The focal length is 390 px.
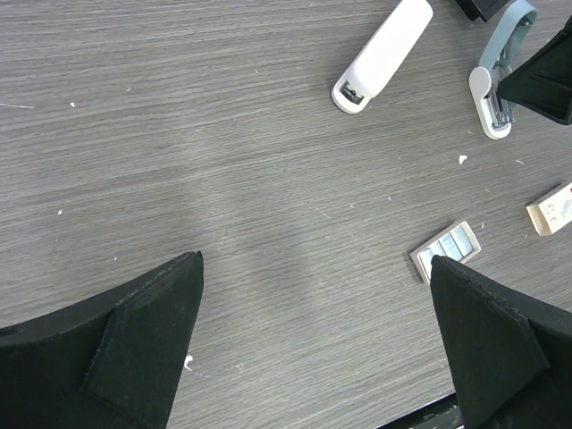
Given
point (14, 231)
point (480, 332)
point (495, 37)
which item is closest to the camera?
point (480, 332)

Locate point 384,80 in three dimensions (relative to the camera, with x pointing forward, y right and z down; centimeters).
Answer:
(27.0, 7.1, -9.5)

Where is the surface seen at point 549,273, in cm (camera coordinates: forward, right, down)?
(34.2, 25.0, 5.6)

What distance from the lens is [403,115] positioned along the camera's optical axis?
32.4 centimetres

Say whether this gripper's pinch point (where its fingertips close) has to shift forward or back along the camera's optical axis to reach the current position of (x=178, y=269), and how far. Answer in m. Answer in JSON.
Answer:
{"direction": "back", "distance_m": 0.021}

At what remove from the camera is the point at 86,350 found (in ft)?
0.261

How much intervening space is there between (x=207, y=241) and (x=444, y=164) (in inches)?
8.27

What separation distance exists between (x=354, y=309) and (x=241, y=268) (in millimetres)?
94

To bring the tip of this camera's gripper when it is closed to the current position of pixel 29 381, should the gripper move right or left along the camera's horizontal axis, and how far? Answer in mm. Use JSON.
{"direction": "left", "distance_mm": 53}

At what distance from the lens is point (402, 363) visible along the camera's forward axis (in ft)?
0.995

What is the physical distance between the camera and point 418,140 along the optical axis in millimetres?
325

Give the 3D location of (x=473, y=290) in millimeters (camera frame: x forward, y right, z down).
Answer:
(103, 52, 21)

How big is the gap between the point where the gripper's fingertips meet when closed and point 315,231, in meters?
0.150

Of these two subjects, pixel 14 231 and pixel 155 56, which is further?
pixel 155 56

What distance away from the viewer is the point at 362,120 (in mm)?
315

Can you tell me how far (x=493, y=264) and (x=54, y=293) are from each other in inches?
13.43

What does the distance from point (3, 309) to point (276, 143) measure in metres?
0.206

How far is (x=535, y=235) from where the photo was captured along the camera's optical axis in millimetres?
343

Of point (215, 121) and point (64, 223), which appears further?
point (215, 121)

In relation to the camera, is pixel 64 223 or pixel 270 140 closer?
pixel 64 223

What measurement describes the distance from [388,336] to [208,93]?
0.233 m

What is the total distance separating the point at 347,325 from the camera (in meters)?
0.297

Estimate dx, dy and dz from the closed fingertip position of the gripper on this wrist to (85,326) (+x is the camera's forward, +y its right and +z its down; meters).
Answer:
(-0.067, -0.052, 0.004)

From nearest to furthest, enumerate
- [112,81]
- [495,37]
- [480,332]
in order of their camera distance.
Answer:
[480,332] → [112,81] → [495,37]

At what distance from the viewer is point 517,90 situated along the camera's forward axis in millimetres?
299

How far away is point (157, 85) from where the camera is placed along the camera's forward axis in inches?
11.18

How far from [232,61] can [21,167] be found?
159mm
